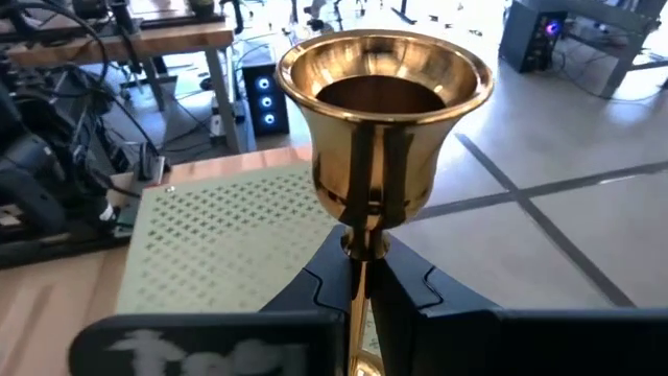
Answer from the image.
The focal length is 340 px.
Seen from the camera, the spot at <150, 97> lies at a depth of 2.60 metres.
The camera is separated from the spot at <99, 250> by 0.50 metres.
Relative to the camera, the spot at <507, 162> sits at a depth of 1.96 metres.
